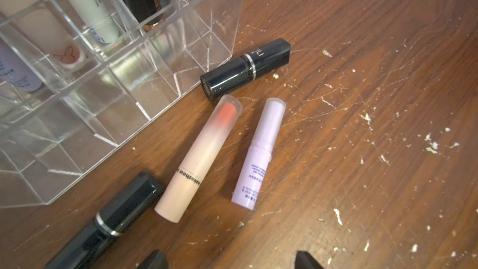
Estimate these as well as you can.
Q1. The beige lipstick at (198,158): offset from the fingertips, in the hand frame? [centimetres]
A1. 2.1 cm left, 2.4 cm up and 5.0 cm forward.

